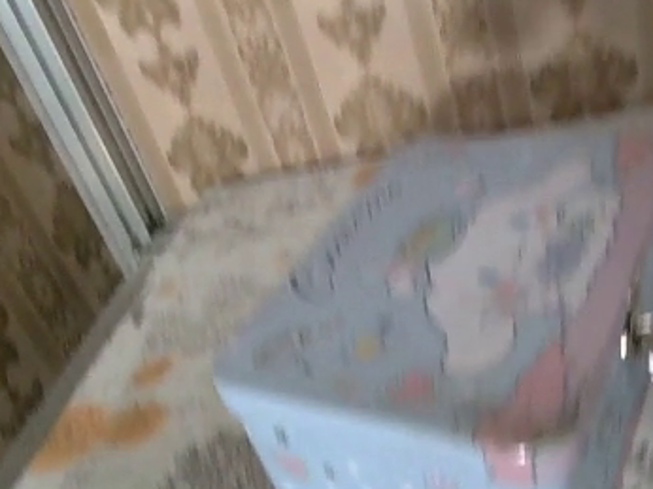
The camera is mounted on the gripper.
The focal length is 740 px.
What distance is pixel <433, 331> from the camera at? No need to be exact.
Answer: 10 inches
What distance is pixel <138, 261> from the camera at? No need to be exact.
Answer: 24 inches
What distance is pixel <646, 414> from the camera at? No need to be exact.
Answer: 11 inches
